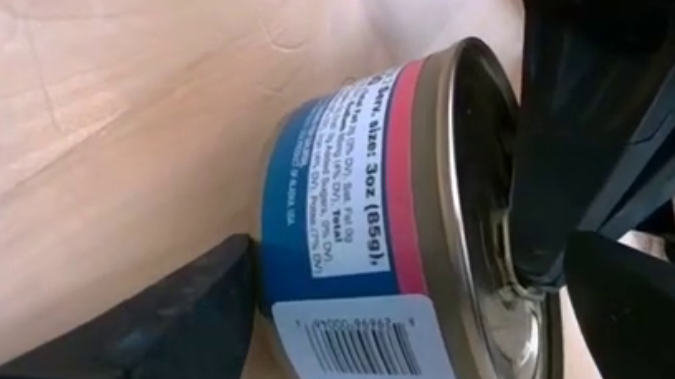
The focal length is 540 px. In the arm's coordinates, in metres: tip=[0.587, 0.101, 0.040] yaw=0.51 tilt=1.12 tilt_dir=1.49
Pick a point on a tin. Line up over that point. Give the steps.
Tin: pixel (419, 340)
Going straight down, the gripper lands at: (407, 263)
Offset right in the picture ≈ -0.006 m (measured parallel to the ground, though from here the point appears right of the landing spot)
Offset up in the picture ≈ -0.016 m
Picture right, in the arm's axes = (cos(yaw), sin(yaw)) = (cos(0.51), sin(0.51)) = (0.873, 0.488)
Picture up, in the arm's axes = (-sin(yaw), cos(yaw)) = (-0.488, 0.873)
Move = offset right × picture right + offset up × picture up = -0.006 × (0.873, 0.488) + (-0.016) × (-0.488, 0.873) = (0.003, -0.017) m
Goal = tip + move = (0.587, 0.101) + (0.003, -0.017) = (0.590, 0.084) m
Length of the move = √(0.003² + (-0.017)²) = 0.017 m
Lined up already (within 0.02 m)? 0.017 < 0.02, so yes
